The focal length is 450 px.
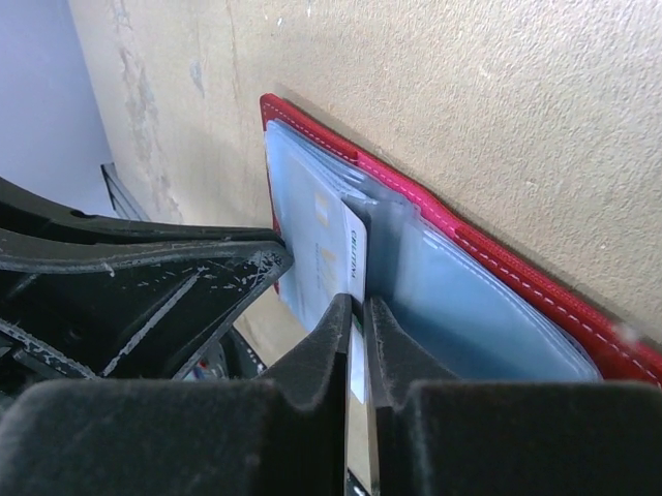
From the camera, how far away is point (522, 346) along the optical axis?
10.6 centimetres

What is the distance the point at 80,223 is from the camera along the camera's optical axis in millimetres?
178

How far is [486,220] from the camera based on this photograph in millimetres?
110

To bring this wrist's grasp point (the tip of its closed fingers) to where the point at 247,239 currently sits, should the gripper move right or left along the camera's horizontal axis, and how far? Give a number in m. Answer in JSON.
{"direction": "left", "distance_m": 0.043}

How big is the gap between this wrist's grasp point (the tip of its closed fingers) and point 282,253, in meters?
0.050

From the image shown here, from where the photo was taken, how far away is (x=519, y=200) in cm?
10.0

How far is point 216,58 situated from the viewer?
215mm

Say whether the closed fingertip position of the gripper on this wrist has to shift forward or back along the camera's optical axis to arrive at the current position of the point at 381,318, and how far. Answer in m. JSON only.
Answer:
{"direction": "back", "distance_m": 0.034}

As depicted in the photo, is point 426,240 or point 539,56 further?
point 426,240

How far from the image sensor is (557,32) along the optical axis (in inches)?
3.22

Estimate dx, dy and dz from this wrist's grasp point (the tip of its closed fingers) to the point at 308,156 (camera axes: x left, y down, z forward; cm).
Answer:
(1.7, -4.9, 0.4)

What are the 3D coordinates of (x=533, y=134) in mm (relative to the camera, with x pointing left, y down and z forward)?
(-43, -24, 92)

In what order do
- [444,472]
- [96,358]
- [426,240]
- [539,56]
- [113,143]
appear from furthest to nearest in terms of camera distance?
[113,143]
[96,358]
[426,240]
[539,56]
[444,472]

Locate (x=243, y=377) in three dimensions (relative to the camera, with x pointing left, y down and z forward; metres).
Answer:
(0.066, 0.098, 0.343)

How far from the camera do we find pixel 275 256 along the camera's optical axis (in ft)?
0.608

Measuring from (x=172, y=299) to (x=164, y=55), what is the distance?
0.173m

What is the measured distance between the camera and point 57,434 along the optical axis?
0.106 ft

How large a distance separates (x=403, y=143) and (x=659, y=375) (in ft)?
0.271

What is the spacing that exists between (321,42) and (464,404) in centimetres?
13.7

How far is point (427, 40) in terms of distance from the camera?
10.8 cm

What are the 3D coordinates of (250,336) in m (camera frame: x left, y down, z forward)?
(0.055, 0.062, 0.317)

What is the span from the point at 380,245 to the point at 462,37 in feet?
0.208

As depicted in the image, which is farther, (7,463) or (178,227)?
(178,227)

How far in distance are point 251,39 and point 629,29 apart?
0.144 meters

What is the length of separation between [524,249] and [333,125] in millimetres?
79

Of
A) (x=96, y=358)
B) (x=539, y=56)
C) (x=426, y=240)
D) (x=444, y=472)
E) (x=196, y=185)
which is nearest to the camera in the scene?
(x=444, y=472)
